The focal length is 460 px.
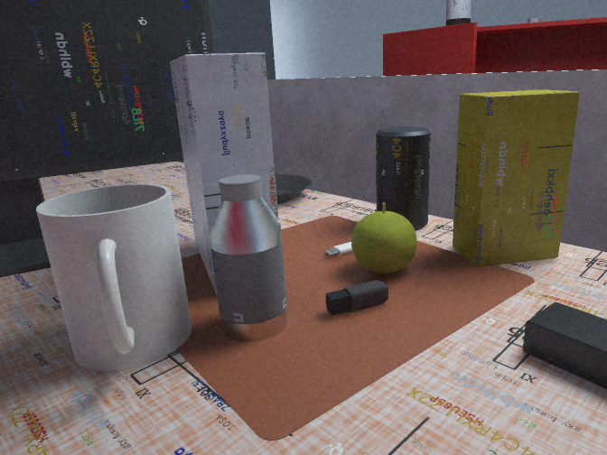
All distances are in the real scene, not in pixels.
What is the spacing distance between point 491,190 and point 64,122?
489mm

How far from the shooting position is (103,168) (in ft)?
1.937

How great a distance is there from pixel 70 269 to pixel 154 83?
0.353 metres

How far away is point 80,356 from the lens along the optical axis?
33.2cm

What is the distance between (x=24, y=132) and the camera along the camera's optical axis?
54.5cm

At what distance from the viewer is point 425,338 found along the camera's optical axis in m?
0.335

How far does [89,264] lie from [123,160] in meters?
0.329

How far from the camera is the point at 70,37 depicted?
0.539 meters

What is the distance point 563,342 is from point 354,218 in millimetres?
361

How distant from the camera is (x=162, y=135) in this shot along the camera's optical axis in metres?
0.609

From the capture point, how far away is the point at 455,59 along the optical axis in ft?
4.670

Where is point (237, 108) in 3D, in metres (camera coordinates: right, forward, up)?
(-0.054, 0.378, 0.097)

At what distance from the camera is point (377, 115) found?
3.518 ft

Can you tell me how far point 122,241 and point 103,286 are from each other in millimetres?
39

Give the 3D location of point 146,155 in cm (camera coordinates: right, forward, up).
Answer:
(-20.2, 60.7, 9.3)

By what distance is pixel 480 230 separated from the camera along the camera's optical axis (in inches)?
17.12

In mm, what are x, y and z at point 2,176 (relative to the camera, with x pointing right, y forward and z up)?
(-345, 548, 59)
